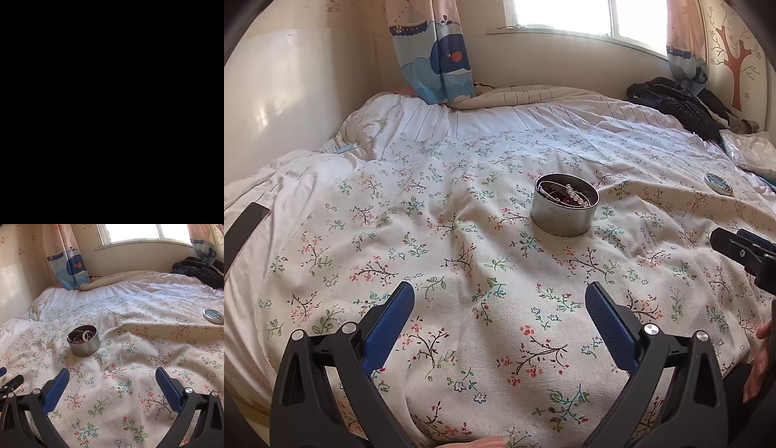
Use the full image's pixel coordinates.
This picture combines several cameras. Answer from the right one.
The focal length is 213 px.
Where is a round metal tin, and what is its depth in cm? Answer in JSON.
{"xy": [565, 210], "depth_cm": 26.5}
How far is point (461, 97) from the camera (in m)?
0.86
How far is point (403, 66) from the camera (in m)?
0.72
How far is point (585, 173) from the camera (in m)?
0.39
